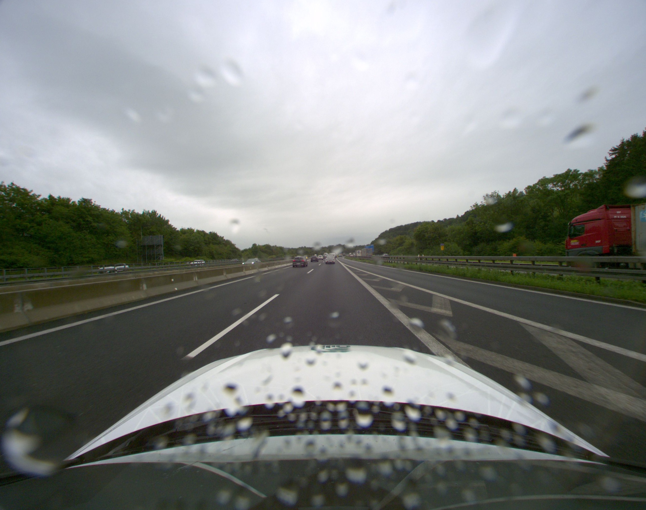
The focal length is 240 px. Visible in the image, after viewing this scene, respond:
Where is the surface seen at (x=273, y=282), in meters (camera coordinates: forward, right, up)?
(14.57, -3.23, -1.70)

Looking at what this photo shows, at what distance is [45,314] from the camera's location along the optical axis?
19.6 feet

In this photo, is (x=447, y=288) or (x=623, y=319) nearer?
(x=623, y=319)

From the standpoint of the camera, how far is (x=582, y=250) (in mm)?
15194

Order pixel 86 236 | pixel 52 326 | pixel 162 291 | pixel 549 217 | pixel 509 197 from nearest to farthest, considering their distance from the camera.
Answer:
pixel 52 326, pixel 162 291, pixel 86 236, pixel 509 197, pixel 549 217

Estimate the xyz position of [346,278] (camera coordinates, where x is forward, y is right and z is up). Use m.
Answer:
(16.16, 1.28, -1.62)

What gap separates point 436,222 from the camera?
214 feet

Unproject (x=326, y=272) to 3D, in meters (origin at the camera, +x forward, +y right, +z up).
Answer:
(21.74, -0.11, -1.69)

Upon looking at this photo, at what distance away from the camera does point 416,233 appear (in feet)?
216

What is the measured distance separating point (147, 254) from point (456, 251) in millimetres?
69134

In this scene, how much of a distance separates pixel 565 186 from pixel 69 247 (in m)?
103

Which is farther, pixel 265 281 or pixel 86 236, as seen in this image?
pixel 86 236

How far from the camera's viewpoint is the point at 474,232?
68.3m

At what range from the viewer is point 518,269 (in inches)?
489

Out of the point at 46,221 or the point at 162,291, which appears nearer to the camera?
the point at 162,291

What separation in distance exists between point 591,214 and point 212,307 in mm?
21291

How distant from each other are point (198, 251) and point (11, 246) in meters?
45.3

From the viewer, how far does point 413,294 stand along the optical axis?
29.4 ft

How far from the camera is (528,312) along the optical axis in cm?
611

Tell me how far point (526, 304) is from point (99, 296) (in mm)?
12840

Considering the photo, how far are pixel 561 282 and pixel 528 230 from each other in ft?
238

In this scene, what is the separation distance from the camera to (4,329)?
519 centimetres

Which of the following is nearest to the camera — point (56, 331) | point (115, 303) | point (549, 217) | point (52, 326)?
point (56, 331)
